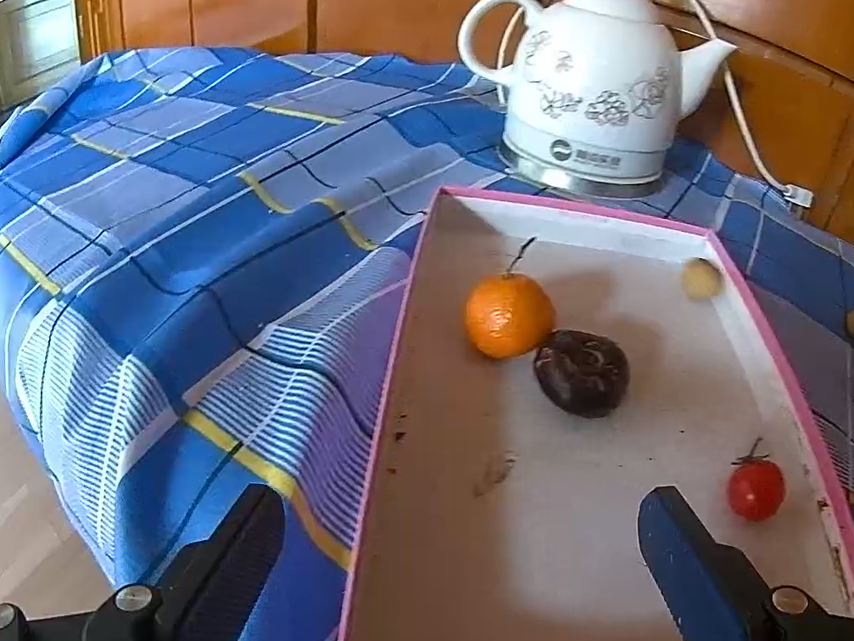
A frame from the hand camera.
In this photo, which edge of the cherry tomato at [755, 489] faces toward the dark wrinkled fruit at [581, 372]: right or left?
left
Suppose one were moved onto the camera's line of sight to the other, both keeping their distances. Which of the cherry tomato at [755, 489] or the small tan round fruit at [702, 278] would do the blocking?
the cherry tomato
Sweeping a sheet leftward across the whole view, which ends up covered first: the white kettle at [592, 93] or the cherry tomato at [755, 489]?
the cherry tomato
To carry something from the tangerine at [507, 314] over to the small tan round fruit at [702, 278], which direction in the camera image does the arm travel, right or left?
right
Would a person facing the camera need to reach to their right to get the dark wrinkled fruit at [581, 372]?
no
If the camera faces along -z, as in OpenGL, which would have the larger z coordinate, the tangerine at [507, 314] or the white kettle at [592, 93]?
the tangerine
